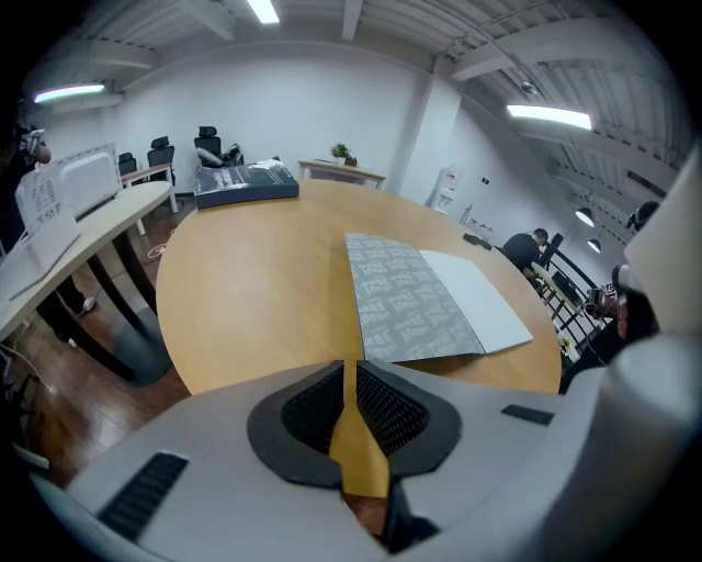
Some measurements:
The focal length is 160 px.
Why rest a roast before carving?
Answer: Resting lets the juices settle so the meat stays moist when cut.
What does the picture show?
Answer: A wide-angle view from a gripper shows an open grey and white book or folder on a round wooden table in an office-like room.
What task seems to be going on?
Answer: The gripper seems to be handling the open book or folder, perhaps to open or close it.
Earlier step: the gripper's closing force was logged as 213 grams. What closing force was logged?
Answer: The logged closing force was 213 grams.
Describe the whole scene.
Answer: A gripper reaches over a round wooden table where a book or folder with a grey patterned side and a blank white side lies open. A dark box-like item sits at the far edge of the table. Around it is a white-walled room with office chairs, a plant on a side table, bright ceiling lights and a few people.
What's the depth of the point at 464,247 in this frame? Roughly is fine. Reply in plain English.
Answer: The camera is 0.4 m from the point at 464,247.
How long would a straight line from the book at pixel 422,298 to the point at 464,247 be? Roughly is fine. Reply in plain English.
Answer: My estimate is 0.4 m.
